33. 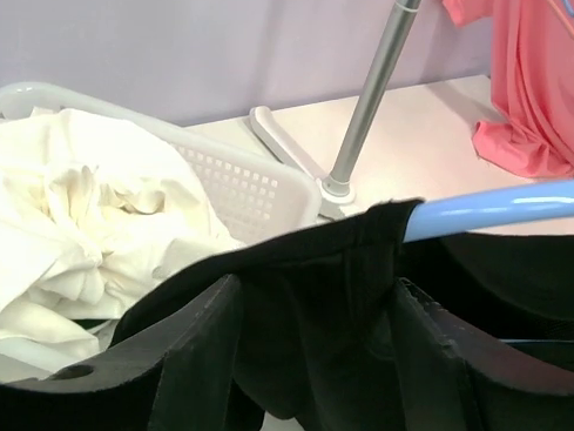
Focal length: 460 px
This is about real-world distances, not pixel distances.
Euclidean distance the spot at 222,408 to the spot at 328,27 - 0.632 metres
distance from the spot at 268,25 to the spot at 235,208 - 0.267 metres
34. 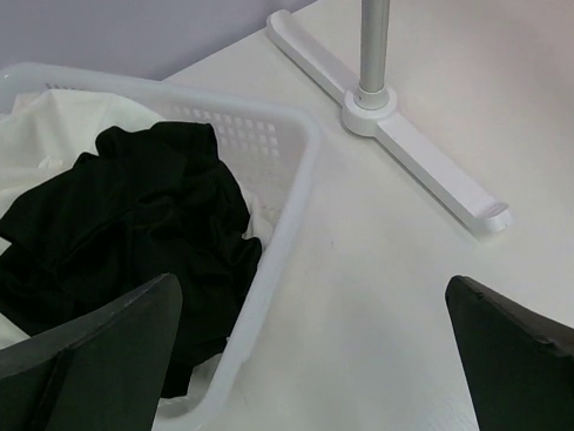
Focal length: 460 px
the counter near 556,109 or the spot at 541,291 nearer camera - The spot at 541,291
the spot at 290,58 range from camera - 0.555 metres
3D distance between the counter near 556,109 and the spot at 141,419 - 0.487 metres
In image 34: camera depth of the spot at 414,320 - 0.378 metres
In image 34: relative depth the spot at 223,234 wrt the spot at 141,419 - 0.248 metres
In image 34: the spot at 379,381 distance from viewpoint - 0.360 metres
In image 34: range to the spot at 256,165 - 0.435 metres
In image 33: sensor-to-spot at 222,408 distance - 0.123 metres
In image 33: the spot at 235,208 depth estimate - 0.502 metres
